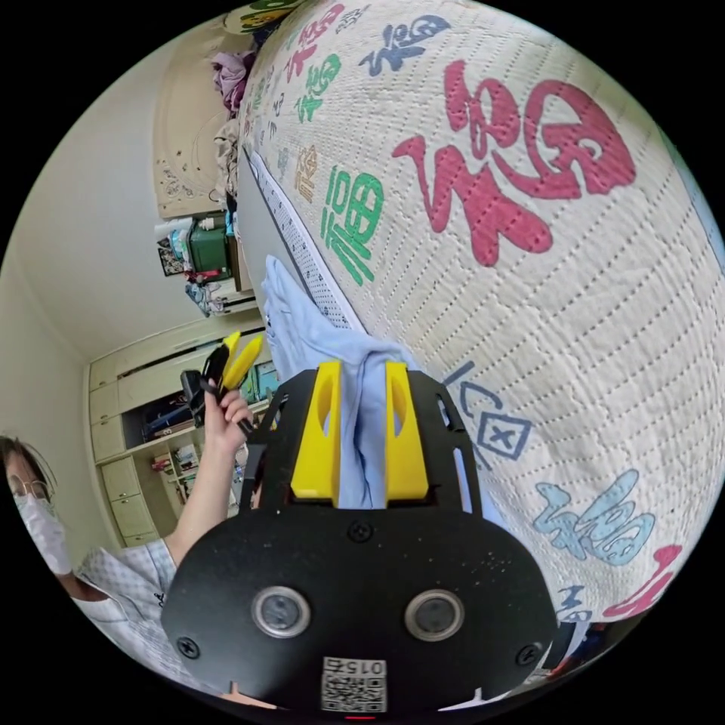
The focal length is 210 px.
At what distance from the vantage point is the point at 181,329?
243.5 cm

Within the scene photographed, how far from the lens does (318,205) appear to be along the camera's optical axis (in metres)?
0.24

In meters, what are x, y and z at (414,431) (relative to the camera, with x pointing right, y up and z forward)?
(0.019, -0.025, 0.078)

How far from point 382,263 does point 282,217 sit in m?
0.31

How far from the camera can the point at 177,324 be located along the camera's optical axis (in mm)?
2417

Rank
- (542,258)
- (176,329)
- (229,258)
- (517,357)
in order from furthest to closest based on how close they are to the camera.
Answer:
(176,329) > (229,258) > (517,357) > (542,258)

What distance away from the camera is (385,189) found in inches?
5.62

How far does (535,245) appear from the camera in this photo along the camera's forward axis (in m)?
0.08

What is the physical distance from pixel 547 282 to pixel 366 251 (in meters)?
0.16

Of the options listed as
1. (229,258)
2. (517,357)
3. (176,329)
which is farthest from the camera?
(176,329)

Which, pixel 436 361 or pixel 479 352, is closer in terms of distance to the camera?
pixel 479 352

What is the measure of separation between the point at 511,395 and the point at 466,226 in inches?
4.31

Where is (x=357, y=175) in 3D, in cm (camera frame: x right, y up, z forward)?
(-0.8, 18.7, 16.0)

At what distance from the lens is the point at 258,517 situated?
45mm

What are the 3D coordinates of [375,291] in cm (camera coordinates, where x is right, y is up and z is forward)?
(1.0, 7.5, 20.5)

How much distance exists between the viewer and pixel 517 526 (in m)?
0.13

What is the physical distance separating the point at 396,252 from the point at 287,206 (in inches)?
12.00

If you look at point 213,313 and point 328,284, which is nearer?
point 328,284

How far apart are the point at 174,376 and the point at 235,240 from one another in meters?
2.08

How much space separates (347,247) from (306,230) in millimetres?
130

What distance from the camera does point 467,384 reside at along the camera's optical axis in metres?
0.15

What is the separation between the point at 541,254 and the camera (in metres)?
0.08

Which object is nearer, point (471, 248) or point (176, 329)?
point (471, 248)
